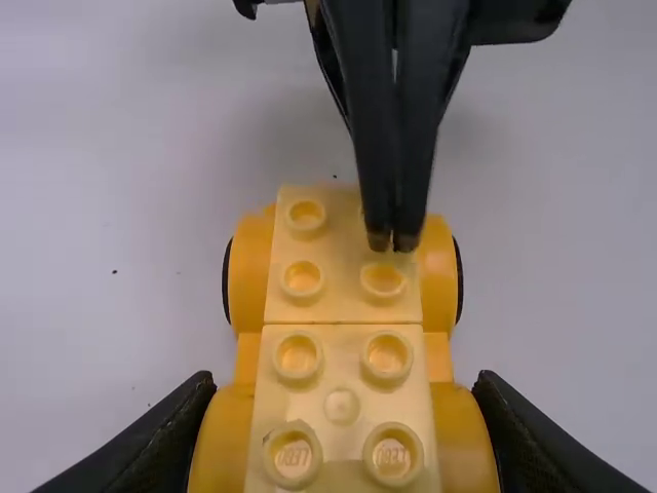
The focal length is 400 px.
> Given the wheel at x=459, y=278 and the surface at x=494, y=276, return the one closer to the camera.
the wheel at x=459, y=278
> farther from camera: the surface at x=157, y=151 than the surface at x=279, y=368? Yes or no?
yes
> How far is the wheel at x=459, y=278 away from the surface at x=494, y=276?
about 3.4 centimeters
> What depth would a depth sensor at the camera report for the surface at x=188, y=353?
about 11.3 centimeters
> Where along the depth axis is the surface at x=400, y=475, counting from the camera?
about 6.2 centimeters
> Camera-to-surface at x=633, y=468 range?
about 9.6 centimeters
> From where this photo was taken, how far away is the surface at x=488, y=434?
about 7.8 centimeters
